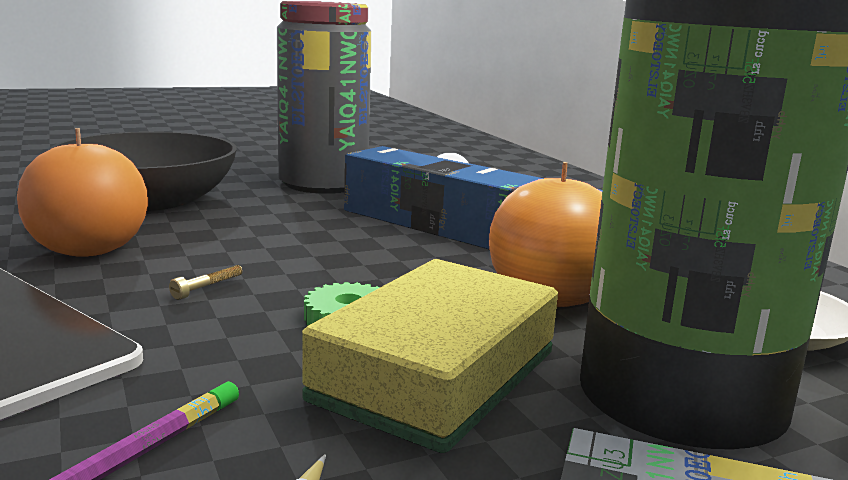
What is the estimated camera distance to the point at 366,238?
1.698ft

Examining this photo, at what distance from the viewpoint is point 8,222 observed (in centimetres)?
51.5

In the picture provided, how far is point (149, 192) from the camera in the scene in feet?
1.714

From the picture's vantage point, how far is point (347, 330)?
0.994 feet

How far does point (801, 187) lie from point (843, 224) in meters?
0.357

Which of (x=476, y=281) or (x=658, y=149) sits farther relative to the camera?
(x=476, y=281)

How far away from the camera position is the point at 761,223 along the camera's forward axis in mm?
266

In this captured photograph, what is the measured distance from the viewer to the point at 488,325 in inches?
12.34

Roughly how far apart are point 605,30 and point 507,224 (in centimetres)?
47.1

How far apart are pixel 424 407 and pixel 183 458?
0.287ft

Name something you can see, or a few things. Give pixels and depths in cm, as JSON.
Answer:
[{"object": "jar", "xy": [321, 91], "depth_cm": 59.0}]

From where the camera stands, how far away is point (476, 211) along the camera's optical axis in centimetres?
50.5

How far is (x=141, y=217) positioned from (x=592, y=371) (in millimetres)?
285

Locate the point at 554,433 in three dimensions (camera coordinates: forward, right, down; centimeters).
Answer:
(30.0, 5.1, 7.5)

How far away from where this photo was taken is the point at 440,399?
10.86 inches

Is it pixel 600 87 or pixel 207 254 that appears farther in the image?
pixel 600 87

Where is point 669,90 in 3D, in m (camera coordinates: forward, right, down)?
(0.267, 0.085, -0.052)

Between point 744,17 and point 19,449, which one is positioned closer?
point 744,17
